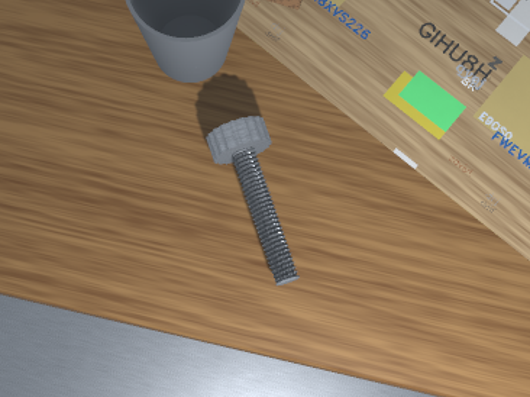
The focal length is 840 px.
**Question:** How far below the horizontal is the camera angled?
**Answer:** 76°

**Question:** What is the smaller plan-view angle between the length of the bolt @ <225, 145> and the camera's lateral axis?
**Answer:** 71°

